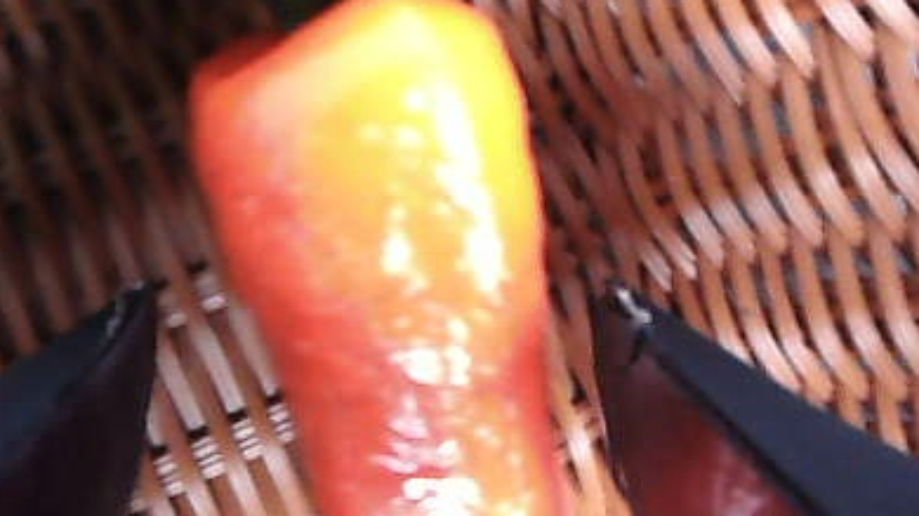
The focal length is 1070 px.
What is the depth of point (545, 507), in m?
0.102
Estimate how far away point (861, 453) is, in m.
0.079
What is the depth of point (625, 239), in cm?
16.0
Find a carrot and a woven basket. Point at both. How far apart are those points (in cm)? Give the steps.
Carrot: at (364, 161), depth ≈ 11.6 cm
Woven basket: at (823, 130), depth ≈ 13.6 cm
Gap across the image ≈ 5.8 cm
Depth gap = 13.6 - 11.6 = 2.0 cm
Total distance = sqrt(gap across the image^2 + depth gap^2) = sqrt(5.8^2 + 2.0^2) = 6.1 cm
